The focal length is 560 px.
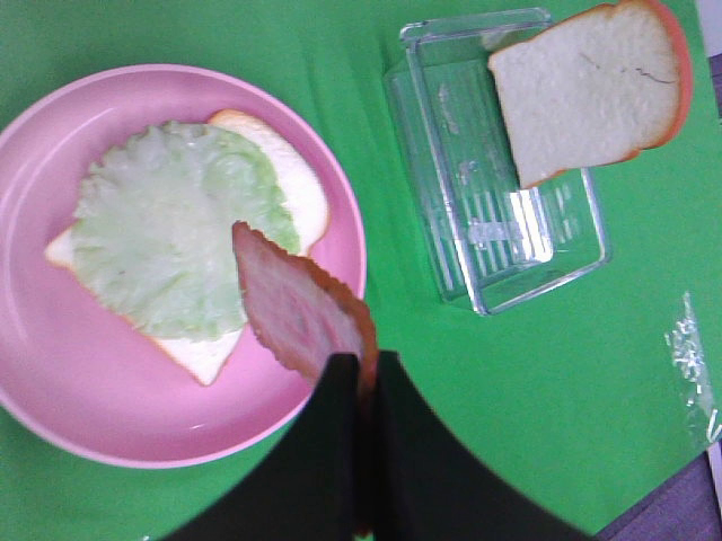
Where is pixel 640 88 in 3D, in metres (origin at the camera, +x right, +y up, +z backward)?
(0.177, 0.099, -0.354)

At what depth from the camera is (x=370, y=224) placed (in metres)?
0.38

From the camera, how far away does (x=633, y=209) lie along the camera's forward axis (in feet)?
1.70

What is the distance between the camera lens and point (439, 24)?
0.36 m

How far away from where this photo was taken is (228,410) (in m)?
0.32

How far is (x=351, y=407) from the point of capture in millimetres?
93

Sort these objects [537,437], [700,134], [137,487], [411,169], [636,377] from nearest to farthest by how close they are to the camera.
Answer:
[137,487] → [411,169] → [537,437] → [636,377] → [700,134]

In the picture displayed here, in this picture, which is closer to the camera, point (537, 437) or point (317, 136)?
point (317, 136)

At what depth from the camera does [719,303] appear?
22.55 inches

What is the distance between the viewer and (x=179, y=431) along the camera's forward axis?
0.987 ft

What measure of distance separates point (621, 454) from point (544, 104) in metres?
0.31

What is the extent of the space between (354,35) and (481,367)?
259 mm

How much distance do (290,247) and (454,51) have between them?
0.683 ft

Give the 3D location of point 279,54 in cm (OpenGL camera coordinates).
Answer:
(-5.1, 12.3, -36.0)

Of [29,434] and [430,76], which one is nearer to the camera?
[29,434]

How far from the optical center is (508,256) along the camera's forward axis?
440mm

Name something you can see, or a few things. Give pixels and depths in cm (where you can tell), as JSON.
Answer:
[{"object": "pink plate", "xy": [69, 378], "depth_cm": 28.5}, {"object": "bacon strip", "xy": [296, 302]}]

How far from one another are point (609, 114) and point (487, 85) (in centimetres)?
10.3
